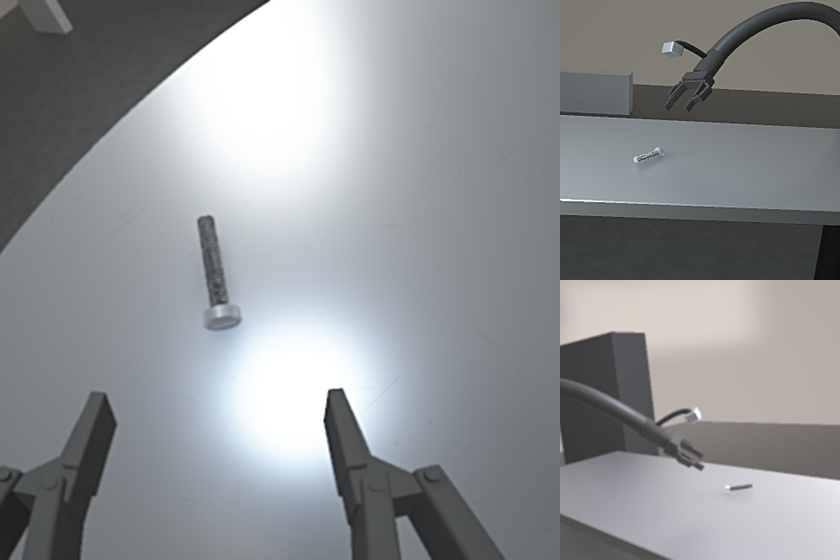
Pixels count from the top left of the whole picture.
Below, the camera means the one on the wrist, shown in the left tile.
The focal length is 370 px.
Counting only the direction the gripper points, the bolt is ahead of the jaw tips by 5 in.
